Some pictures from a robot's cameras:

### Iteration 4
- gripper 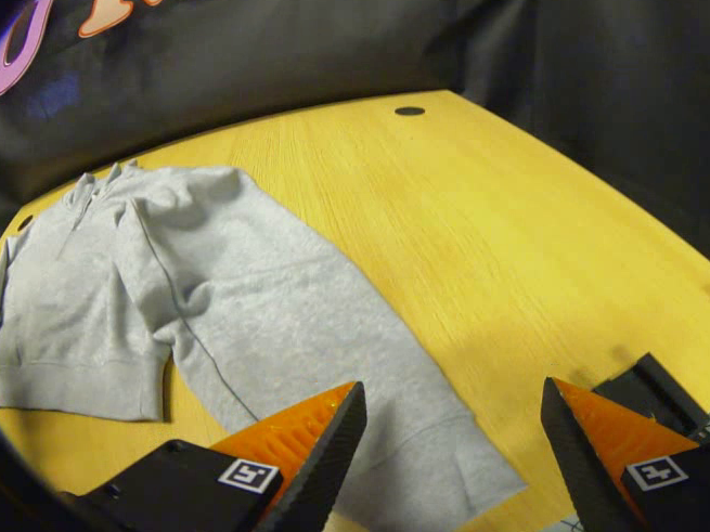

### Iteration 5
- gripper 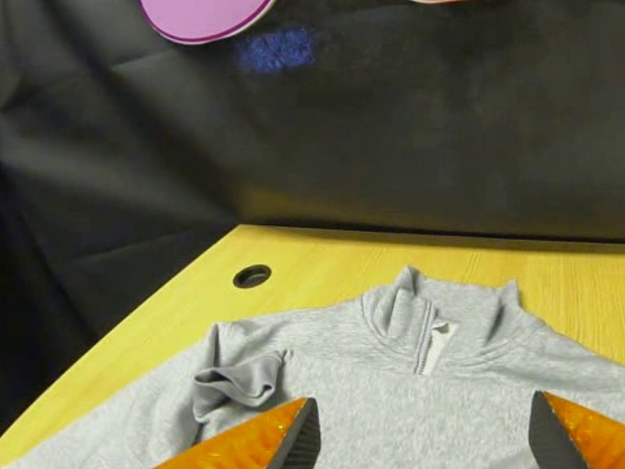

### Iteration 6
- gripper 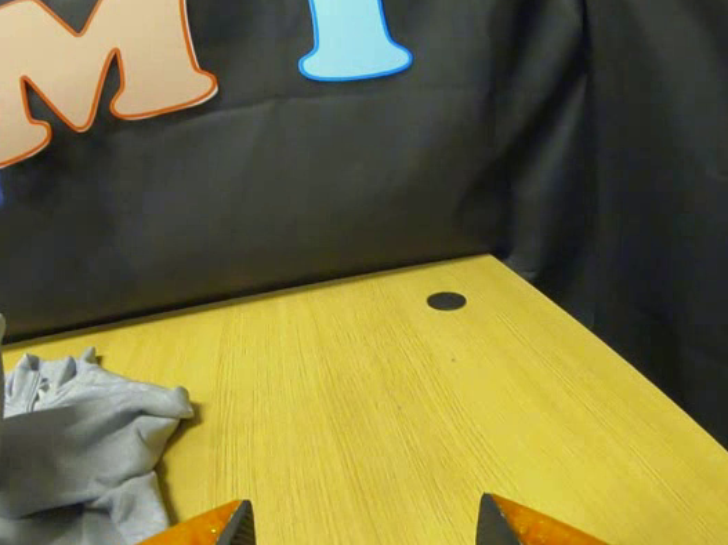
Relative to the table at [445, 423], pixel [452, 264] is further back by 34.4 cm.
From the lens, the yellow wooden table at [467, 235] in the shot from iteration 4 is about 30.0 cm away.
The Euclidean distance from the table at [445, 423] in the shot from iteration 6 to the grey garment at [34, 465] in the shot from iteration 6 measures 40.1 cm.
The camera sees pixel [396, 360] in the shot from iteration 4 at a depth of 21.4 cm.
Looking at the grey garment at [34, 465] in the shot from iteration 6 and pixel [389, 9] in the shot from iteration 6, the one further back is pixel [389, 9] in the shot from iteration 6.
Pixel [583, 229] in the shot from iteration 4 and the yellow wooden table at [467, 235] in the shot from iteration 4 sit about 11.9 cm from each other.
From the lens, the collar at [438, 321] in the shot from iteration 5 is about 40.2 cm away.
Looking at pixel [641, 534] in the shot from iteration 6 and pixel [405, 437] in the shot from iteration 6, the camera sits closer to pixel [641, 534] in the shot from iteration 6.
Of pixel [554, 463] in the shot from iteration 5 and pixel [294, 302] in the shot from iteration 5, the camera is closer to pixel [554, 463] in the shot from iteration 5.
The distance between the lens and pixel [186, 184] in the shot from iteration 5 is 63.6 cm.
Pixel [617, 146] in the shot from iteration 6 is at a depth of 70.4 cm.
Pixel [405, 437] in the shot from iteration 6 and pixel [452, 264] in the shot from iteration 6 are 41.2 cm apart.
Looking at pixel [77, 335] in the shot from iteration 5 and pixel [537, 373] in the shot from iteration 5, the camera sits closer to pixel [537, 373] in the shot from iteration 5.
